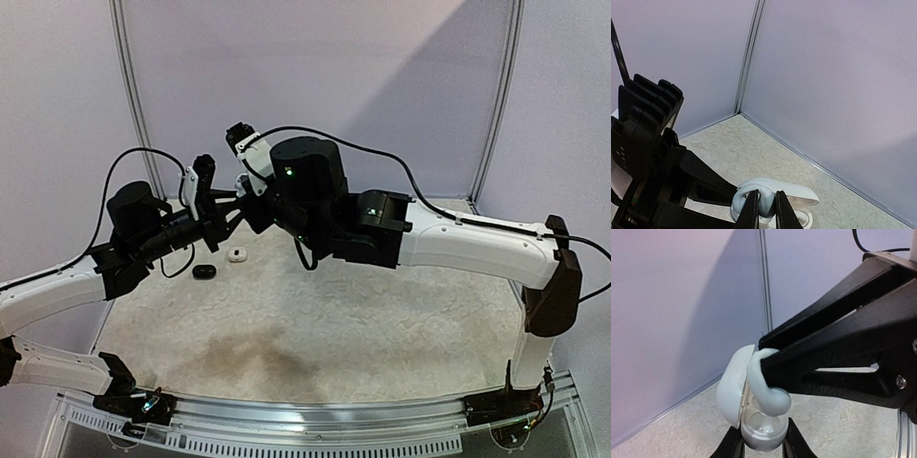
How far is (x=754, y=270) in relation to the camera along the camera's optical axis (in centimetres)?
80.7

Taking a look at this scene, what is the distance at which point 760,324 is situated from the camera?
92.5 cm

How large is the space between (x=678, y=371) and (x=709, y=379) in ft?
0.543

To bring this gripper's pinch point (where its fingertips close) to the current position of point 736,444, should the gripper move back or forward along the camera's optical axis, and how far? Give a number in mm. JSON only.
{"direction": "back", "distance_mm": 24}

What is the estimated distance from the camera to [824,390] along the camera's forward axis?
62 millimetres

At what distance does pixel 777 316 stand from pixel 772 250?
379 millimetres

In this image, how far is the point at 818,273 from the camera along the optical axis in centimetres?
70.3

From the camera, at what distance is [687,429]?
0.432 m

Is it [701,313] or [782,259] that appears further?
[782,259]

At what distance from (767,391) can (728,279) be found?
702 mm

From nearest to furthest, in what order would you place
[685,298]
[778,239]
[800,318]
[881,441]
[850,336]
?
[850,336], [800,318], [881,441], [685,298], [778,239]

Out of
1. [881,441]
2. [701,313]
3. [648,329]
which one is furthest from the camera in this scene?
[701,313]

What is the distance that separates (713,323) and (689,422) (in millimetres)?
400

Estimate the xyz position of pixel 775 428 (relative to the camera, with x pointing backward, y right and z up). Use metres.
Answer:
(-0.068, 0.006, -0.040)

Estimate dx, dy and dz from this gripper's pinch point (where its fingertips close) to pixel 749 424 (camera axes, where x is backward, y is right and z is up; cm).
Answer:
(2.4, -0.6, 1.4)

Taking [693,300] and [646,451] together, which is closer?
[646,451]

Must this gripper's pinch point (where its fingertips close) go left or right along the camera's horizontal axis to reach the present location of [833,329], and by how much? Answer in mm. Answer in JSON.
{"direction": "right", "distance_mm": 23}

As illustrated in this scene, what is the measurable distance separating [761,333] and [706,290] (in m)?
0.443

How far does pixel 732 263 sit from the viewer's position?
672 mm

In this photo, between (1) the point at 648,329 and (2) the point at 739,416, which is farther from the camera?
(1) the point at 648,329

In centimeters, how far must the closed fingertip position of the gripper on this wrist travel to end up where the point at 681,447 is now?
44.6

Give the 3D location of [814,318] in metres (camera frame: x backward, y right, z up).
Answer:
(-0.065, 0.022, 0.010)

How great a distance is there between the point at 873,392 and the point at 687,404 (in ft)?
2.044

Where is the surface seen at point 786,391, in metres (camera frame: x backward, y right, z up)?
(-0.064, 0.010, -0.020)

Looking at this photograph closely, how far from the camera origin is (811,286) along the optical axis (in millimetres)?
748

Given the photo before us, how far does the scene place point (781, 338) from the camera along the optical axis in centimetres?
7.0

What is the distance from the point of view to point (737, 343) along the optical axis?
799 millimetres
